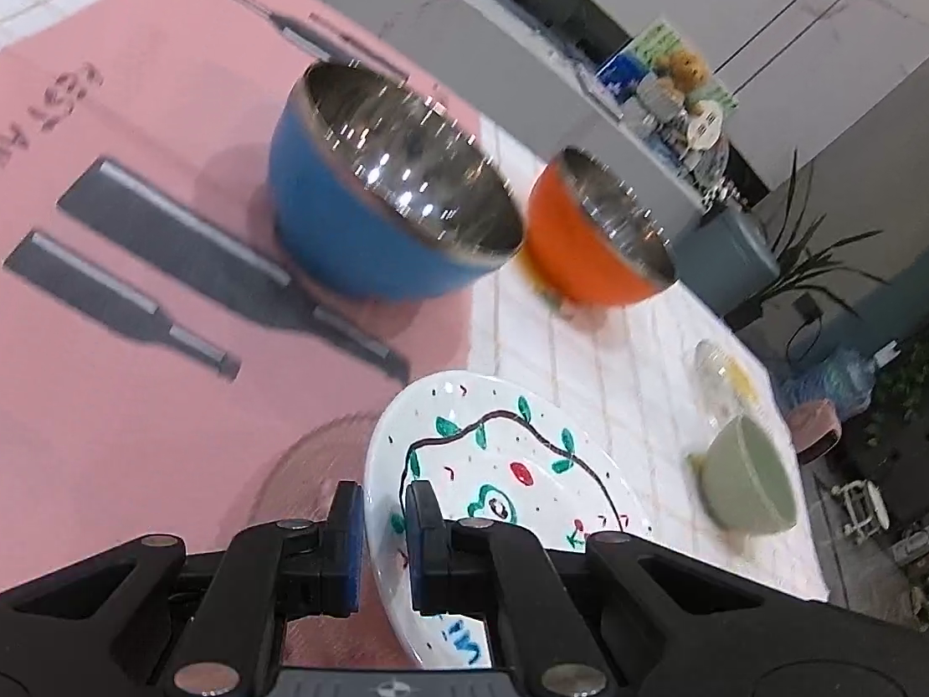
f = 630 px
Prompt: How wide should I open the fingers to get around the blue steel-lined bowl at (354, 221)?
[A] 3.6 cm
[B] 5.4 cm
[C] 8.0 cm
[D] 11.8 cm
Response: D

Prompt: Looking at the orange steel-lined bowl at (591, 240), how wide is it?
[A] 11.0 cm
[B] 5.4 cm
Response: A

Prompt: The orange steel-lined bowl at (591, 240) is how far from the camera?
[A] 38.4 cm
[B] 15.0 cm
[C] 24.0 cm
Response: A

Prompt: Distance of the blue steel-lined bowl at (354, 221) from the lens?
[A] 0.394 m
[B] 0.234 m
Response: B

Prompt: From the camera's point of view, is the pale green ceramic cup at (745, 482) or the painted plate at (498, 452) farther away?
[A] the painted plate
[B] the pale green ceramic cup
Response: B

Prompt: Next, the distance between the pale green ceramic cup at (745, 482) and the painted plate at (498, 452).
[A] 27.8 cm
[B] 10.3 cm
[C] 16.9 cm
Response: A

